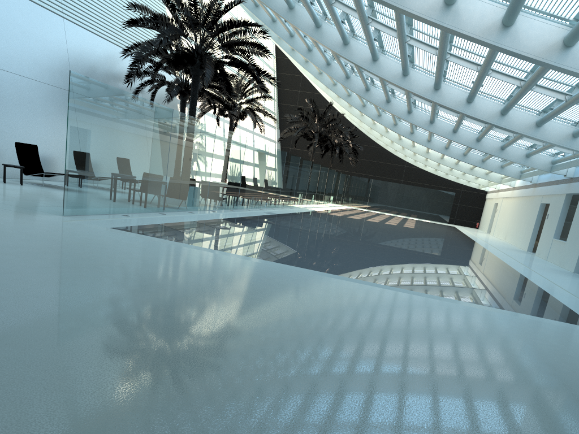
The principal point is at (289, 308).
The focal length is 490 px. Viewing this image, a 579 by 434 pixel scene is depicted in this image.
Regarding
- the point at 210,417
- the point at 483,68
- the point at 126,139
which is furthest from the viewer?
the point at 126,139

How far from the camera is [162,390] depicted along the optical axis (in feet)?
10.1

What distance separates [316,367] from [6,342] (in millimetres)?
2247

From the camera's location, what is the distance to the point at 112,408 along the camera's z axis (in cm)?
277

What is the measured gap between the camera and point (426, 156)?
101 feet

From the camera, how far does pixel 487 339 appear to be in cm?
571

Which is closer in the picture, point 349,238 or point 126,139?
point 126,139

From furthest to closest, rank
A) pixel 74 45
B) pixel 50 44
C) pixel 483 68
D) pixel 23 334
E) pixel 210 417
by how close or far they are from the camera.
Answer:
pixel 74 45, pixel 50 44, pixel 483 68, pixel 23 334, pixel 210 417

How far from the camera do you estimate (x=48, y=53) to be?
1718 centimetres

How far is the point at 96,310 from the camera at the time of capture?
14.4 ft

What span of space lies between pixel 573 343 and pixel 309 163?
944 inches

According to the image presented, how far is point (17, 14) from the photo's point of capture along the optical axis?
52.0 ft

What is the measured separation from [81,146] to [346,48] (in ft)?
27.1

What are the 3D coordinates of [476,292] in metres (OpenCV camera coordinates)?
(3.48, -0.30, 9.19)

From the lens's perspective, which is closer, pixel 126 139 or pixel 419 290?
pixel 419 290

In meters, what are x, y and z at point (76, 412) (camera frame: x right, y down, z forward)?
(-1.15, 0.56, 2.66)

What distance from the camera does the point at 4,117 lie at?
50.4 ft

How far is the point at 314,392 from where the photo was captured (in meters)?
3.44

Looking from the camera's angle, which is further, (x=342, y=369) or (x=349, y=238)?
(x=349, y=238)

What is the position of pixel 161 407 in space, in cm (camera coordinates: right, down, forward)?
(-75, 58, 287)

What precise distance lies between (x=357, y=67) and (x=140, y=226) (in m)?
10.1

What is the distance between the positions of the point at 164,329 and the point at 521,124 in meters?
12.7

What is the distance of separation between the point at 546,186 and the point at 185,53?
16632 mm
